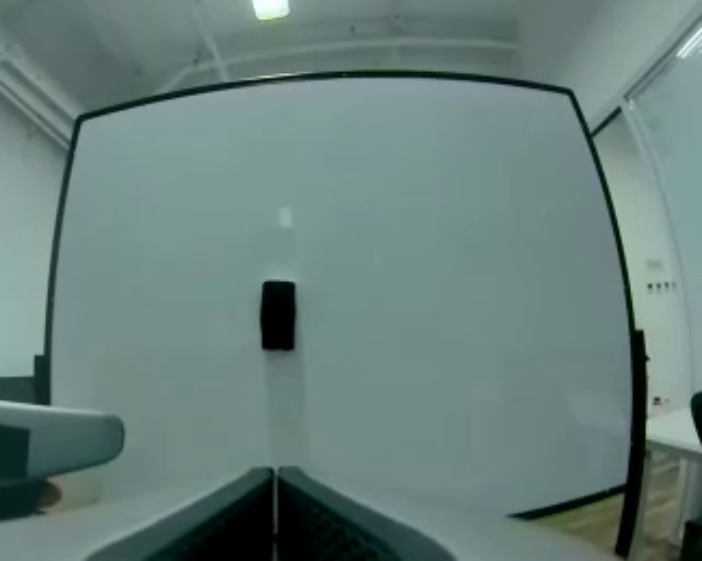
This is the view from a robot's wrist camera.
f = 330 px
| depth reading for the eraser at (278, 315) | 19.0 inches |
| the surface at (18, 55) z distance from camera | 40.5 inches |
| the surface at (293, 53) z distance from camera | 90.2 inches |
